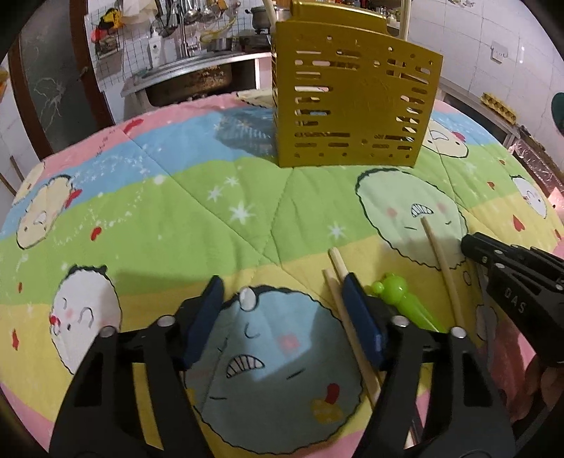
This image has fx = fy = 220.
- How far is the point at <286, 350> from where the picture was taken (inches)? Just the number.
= 4.0
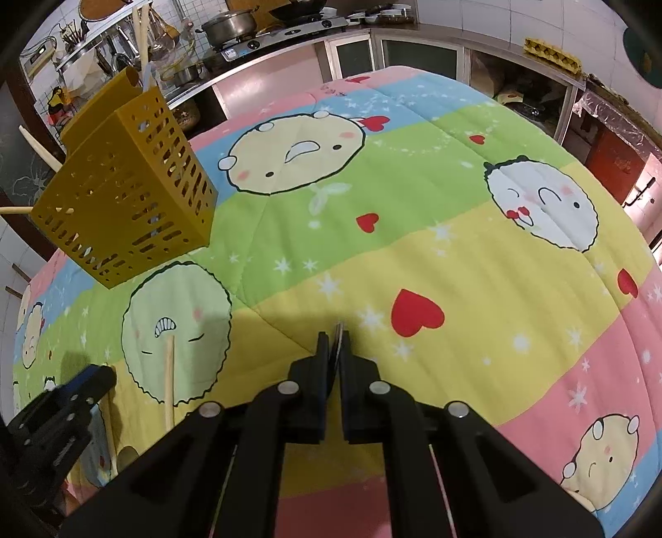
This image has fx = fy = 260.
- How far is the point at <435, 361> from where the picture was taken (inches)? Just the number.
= 4.3
